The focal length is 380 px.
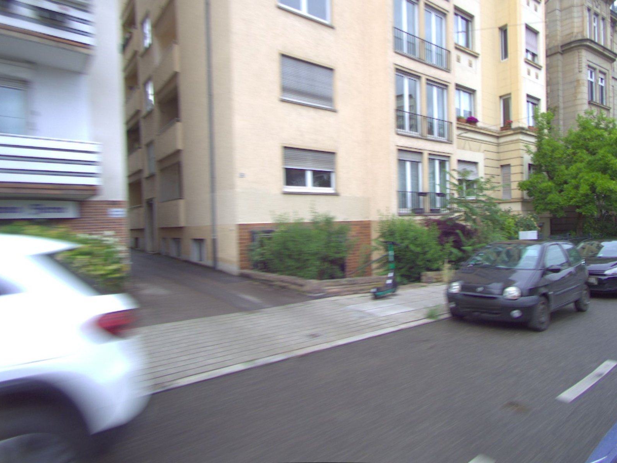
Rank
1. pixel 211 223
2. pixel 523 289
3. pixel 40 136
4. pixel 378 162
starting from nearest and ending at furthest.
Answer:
1. pixel 523 289
2. pixel 40 136
3. pixel 211 223
4. pixel 378 162

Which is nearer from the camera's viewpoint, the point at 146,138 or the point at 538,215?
the point at 538,215

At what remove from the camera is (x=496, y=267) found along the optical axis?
6.54 metres

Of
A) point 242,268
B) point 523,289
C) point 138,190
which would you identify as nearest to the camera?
point 523,289

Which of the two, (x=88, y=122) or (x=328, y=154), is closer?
(x=88, y=122)

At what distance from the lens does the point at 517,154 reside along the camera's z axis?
19005 millimetres

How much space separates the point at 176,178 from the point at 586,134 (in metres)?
19.2

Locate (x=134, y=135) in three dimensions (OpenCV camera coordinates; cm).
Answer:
(-965, -511, 2161)

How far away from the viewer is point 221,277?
11.1 meters

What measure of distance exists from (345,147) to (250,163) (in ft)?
12.7

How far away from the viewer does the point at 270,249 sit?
10.7 m

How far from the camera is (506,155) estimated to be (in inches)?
768

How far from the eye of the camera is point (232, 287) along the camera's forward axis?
9.52 metres

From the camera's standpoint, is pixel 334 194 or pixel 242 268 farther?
pixel 334 194

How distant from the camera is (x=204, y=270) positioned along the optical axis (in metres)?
12.4

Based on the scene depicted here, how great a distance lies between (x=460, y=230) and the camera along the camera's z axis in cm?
1175

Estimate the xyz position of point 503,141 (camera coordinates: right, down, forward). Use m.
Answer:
(10.22, -4.55, 19.59)

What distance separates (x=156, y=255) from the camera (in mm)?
17119

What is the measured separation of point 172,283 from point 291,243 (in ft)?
11.4

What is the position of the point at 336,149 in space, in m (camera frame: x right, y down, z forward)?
(1.00, -2.79, 13.38)

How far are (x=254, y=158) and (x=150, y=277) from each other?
175 inches

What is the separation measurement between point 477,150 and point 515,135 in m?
2.46

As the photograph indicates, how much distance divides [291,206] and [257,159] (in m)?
1.83
